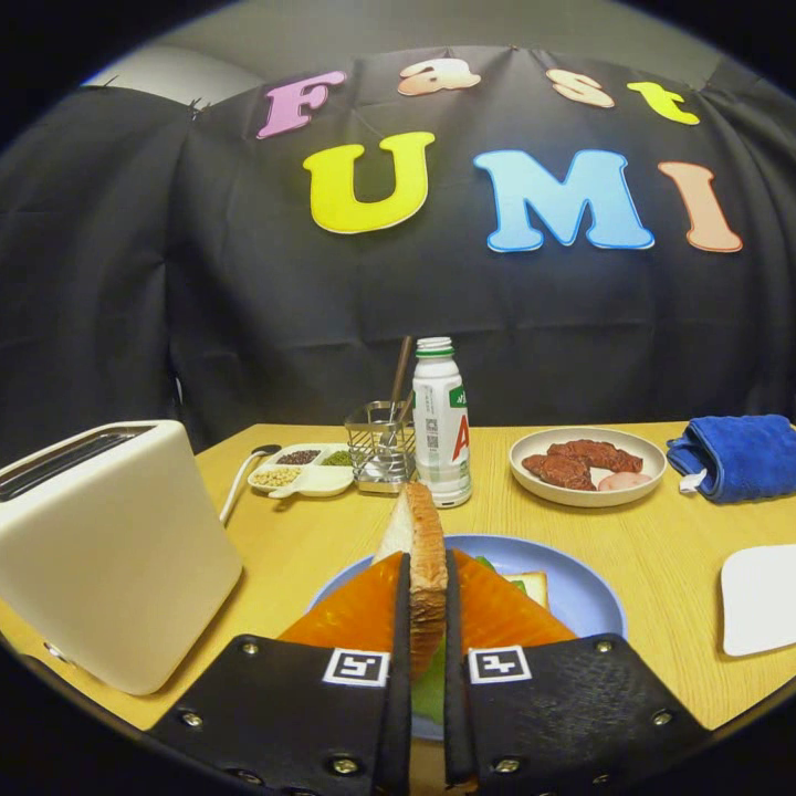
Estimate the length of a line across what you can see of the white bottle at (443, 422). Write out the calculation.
Physical size ≈ 5.6 cm
Edges: (414, 424), (467, 421)
Size in the image = √((467 − 414)² + (424 − 421)²) = 53 px
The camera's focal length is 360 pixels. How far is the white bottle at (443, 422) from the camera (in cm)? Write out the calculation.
Distance from the camera = focal length × physical size ÷ size in the image = 360 × 5.6 ÷ 53 = 38.0 cm
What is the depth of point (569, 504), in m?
0.363
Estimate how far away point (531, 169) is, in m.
0.590
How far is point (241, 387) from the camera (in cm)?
82.0
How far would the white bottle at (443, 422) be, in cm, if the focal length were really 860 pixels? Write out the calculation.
Distance from the camera = focal length × physical size ÷ size in the image = 860 × 5.6 ÷ 53 = 90.9 cm
